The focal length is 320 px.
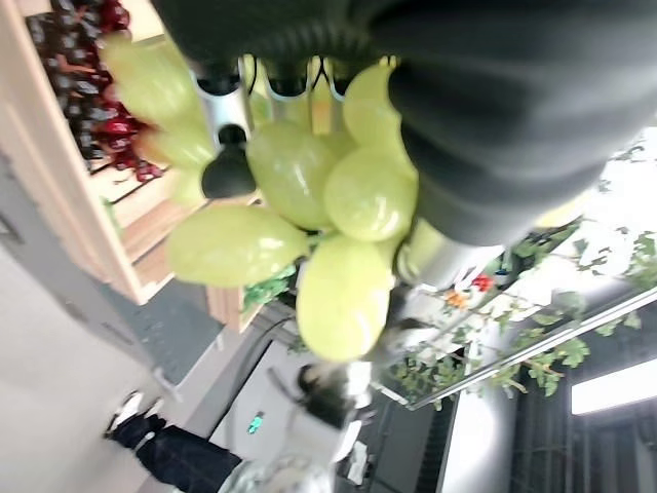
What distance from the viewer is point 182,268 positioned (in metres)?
0.107

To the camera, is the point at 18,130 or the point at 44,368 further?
the point at 44,368

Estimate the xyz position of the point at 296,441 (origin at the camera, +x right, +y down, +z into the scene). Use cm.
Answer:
(-3.8, 16.8, 31.1)

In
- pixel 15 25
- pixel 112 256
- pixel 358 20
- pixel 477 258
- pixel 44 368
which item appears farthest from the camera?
pixel 44 368

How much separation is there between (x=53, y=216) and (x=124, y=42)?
0.307m

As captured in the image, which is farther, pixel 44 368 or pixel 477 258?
pixel 44 368

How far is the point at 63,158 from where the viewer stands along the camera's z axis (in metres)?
0.268

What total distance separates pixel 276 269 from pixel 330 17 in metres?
0.070

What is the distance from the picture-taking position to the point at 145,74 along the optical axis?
16.3 cm

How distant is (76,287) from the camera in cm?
71.8

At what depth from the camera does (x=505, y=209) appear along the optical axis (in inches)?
2.45

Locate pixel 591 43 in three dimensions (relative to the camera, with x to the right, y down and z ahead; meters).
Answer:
(0.032, -0.028, 0.040)

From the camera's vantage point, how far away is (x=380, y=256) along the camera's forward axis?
101mm

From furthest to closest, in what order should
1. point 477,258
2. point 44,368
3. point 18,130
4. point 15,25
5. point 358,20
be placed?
point 44,368
point 18,130
point 15,25
point 477,258
point 358,20

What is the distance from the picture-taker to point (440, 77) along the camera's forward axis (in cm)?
5.2

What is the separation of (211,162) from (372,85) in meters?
0.058

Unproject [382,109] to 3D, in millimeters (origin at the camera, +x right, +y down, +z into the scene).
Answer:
(13, -44, 90)

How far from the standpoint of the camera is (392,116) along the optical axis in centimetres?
8.8

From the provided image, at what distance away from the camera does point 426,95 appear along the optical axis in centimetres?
5.6

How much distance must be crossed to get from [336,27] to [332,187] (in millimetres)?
36

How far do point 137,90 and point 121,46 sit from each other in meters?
0.033
